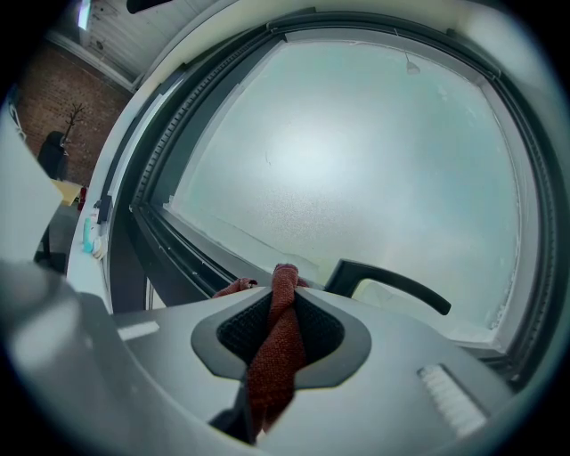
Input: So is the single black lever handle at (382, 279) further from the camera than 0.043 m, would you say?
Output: yes
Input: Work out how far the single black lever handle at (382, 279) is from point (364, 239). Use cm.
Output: roughly 5.3 cm
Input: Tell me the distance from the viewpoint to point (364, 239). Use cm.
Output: Around 14.3 cm.
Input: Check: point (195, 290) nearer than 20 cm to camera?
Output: yes
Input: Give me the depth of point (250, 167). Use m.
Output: I'd say 0.210 m.
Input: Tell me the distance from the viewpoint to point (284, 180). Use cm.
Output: It's roughly 18.6 cm from the lens.
